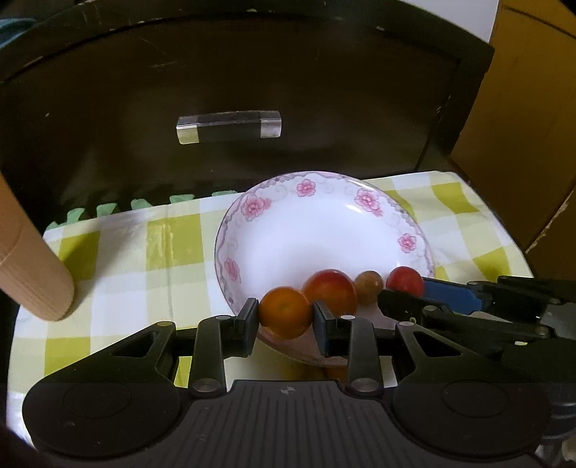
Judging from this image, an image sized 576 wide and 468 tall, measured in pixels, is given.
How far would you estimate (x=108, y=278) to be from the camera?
0.210m

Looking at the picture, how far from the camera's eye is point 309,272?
0.232 m

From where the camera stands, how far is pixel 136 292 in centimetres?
20.8

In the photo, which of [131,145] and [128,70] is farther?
[131,145]

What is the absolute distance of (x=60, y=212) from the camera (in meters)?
0.244

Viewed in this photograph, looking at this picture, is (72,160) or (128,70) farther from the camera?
(72,160)

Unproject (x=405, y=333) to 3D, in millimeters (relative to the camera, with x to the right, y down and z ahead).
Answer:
(42, 32, 86)

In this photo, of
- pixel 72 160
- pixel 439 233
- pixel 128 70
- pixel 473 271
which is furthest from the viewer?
pixel 439 233

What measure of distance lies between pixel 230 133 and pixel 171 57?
0.088 metres

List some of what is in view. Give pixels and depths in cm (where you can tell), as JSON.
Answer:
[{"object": "small brown fruit", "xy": [369, 288], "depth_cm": 20.2}, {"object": "metal handle", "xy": [229, 126], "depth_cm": 21.2}, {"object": "ribbed pink cylinder", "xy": [29, 263]}, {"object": "large red-orange tomato", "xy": [329, 292], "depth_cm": 18.0}]

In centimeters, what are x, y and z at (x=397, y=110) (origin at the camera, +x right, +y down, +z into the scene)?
(11.5, -14.0, 24.1)

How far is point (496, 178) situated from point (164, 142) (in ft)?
2.767

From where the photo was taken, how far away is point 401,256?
0.238 metres

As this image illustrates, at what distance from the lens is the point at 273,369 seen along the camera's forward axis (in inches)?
7.36

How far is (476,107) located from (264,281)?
877mm

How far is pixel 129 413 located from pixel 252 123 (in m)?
0.221

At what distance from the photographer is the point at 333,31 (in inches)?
6.69

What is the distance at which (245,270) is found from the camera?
0.716 feet
